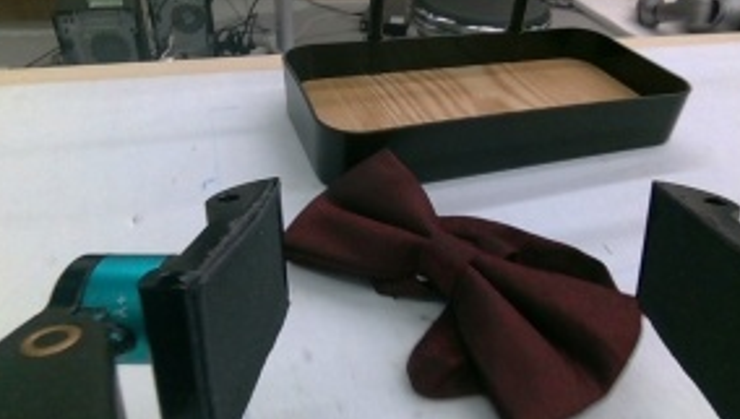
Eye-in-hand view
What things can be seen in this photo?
There is a dark red bow tie, a black tray with a wood-look base, black gripper jaws, a white table and some equipment and cables in the background.

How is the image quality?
The picture is a bit soft and low in detail, but the indoor lighting is good enough to make out the main objects.

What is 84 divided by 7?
It is 12.

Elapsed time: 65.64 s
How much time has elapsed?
The elapsed time is 65.64 s.

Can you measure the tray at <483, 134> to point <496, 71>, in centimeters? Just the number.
10.5

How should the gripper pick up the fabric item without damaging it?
Close the jaws gently around its knotted middle so the fabric isn't crushed or pulled out of shape.

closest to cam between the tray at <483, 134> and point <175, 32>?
tray at <483, 134>

